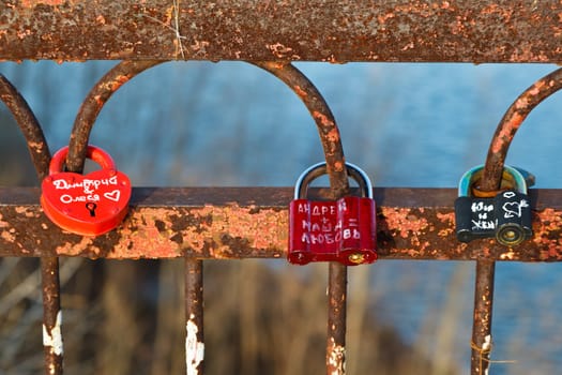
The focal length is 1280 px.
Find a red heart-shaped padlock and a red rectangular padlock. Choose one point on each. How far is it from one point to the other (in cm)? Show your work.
Red heart-shaped padlock: pixel (86, 195), depth ~ 95.1 cm
Red rectangular padlock: pixel (332, 224), depth ~ 93.9 cm
Difference across the image ~ 18.3 cm
Depth difference = 95.1 - 93.9 = 1.2 cm
Distance = sqrt(difference across the image**2 + depth difference**2) = sqrt(18.3**2 + 1.2**2) = 18.3 cm
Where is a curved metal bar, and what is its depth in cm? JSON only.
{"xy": [319, 119], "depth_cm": 91.8}
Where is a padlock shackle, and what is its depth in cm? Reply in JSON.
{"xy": [323, 170], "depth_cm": 97.3}
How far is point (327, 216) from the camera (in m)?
0.940
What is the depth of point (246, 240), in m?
0.953
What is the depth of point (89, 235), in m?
0.948
